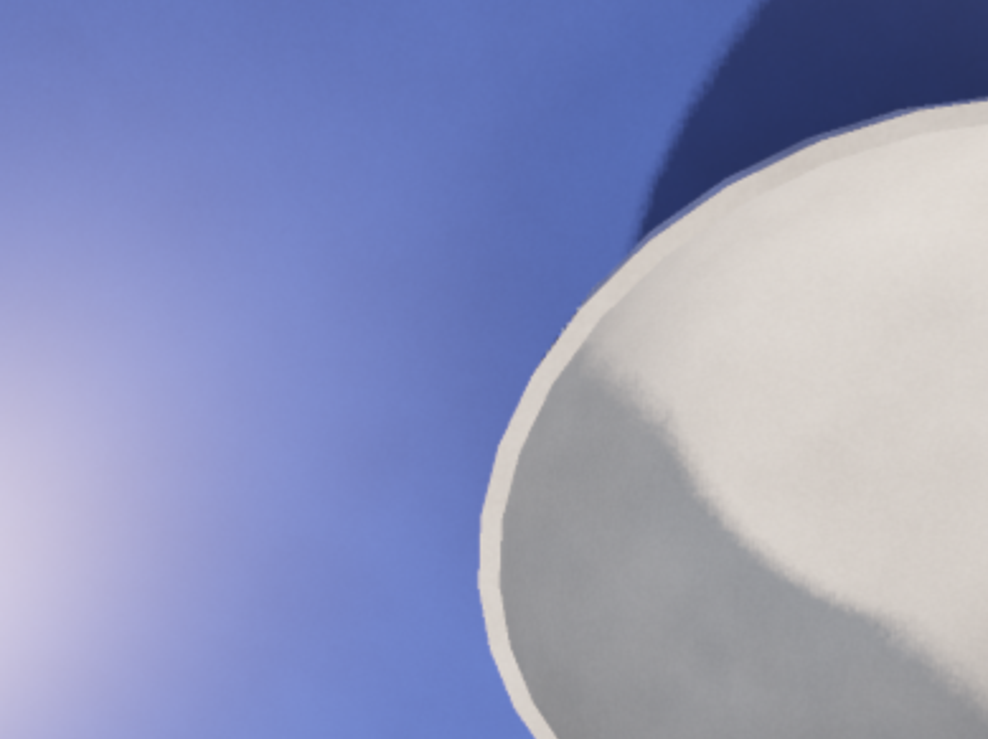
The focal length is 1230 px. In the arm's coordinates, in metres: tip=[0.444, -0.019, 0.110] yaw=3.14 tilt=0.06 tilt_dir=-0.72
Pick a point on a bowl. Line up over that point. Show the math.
Bowl: at (892, 458)
Where the gripper would land: (463, 300)
Offset right in the image ≈ 0.072 m
Offset up in the image ≈ -0.028 m
Image right, in the arm's axes = (cos(yaw), sin(yaw)) = (cos(3.14), sin(3.14)) = (-1.000, 0.002)
Image up, in the arm's axes = (-sin(yaw), cos(yaw)) = (-0.002, -1.000)
Move = offset right × image right + offset up × image up = 0.072 × (-1.000, 0.002) + (-0.028) × (-0.002, -1.000) = (-0.072, 0.028) m
Target = tip + move = (0.444, -0.019) + (-0.072, 0.028) = (0.372, 0.009) m
Length of the move = √((-0.072)² + 0.028²) = 0.077 m
Lined up already (within 0.02 m)? 0.077 ≥ 0.02, so no
